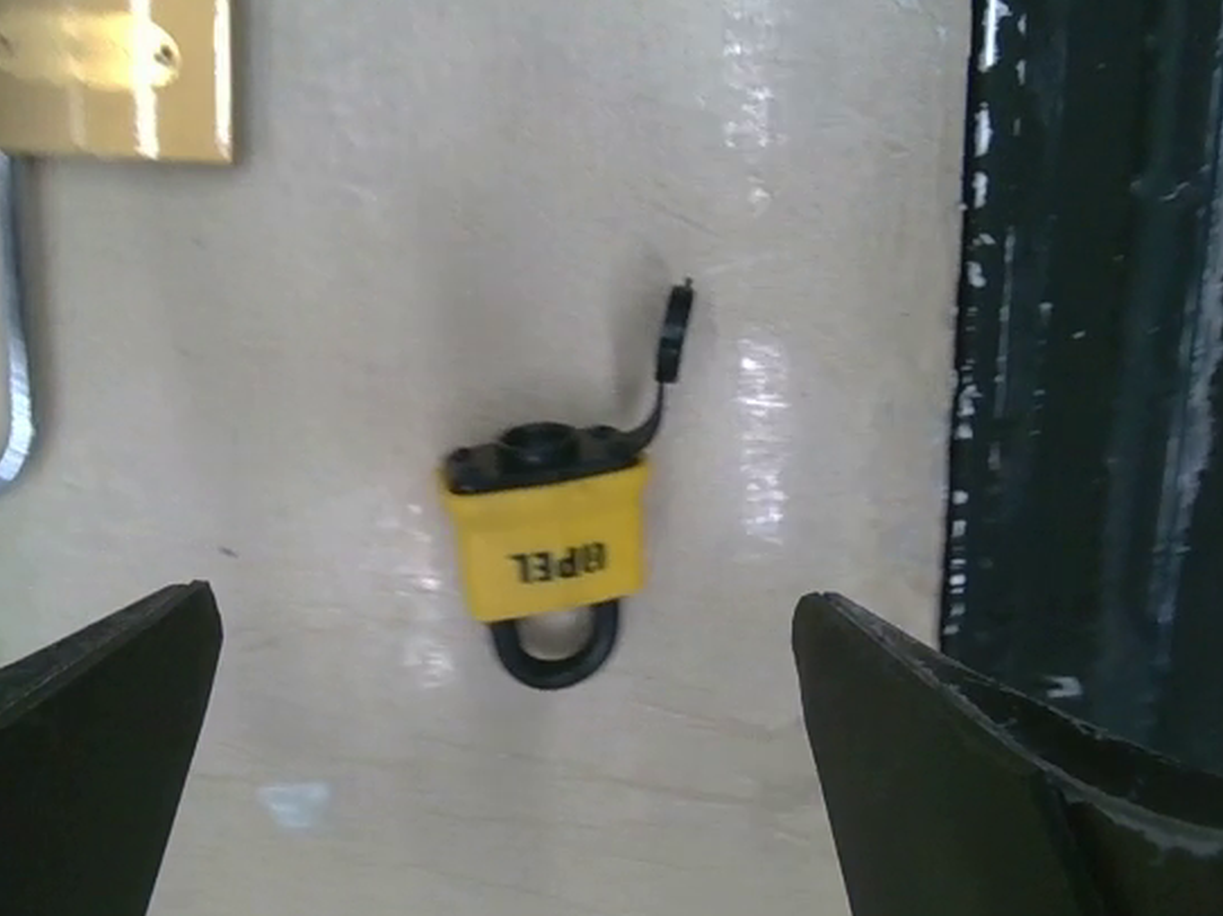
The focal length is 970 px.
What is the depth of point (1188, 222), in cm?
24.1
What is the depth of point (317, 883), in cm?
26.8
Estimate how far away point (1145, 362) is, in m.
0.250
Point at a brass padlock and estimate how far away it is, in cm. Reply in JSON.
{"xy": [91, 14], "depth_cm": 19.6}
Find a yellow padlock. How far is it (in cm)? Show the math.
Location: (542, 490)
Endpoints: (448, 456), (644, 489)
Span in pixels = sqrt((644 - 448)^2 + (489 - 456)^2) = 199 px
Physical span: about 4.6 cm
Distance from the camera = focal length * physical span / span in pixels = 970 * 4.6 / 199 = 22.4 cm
